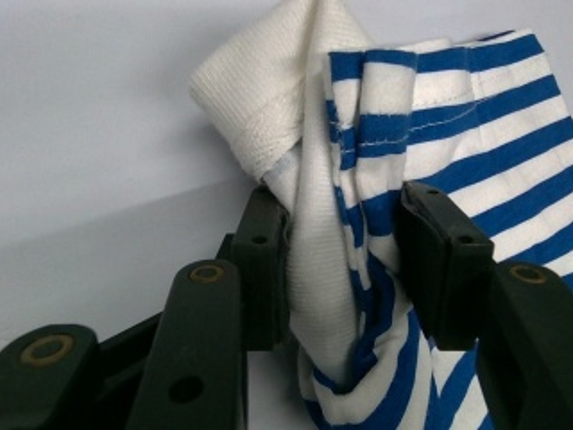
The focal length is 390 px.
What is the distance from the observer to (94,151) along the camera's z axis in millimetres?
92

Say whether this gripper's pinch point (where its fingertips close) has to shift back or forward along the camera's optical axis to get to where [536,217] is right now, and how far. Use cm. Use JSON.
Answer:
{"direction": "forward", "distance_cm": 2.1}

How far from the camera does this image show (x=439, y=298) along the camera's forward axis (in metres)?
0.067

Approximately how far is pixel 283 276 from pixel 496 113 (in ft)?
0.365

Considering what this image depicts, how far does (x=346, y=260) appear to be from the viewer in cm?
8.4

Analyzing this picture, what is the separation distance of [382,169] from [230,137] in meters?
0.034

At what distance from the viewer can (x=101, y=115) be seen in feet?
0.307

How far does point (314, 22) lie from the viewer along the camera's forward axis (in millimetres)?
83

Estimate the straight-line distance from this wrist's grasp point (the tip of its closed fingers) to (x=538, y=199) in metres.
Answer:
0.077

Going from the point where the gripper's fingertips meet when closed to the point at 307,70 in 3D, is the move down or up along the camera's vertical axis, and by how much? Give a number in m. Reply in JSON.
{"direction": "up", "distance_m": 0.037}

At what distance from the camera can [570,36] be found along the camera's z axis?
0.659ft

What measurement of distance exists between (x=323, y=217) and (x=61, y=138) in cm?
6.1

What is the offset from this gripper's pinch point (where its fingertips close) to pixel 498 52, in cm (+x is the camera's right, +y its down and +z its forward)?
(6.3, -7.0, 3.3)

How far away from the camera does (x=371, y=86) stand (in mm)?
78

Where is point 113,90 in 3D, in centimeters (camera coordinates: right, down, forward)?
(-4.1, -3.0, 9.5)

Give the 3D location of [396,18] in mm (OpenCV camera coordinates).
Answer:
(41, -73, 141)

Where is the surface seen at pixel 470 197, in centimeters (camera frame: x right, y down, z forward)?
(5.7, -0.5, 11.6)

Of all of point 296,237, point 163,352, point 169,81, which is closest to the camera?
point 163,352

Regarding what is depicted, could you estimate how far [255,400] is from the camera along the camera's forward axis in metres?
0.101

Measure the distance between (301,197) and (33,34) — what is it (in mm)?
70

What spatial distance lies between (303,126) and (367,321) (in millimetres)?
44

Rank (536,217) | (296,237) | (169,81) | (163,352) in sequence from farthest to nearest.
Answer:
(536,217)
(169,81)
(296,237)
(163,352)

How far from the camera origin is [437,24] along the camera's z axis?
151 mm

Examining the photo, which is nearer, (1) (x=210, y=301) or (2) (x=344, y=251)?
(1) (x=210, y=301)

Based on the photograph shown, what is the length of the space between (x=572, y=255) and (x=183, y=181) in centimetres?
14.1

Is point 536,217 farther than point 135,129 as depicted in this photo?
Yes

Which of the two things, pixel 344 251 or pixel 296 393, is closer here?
pixel 344 251
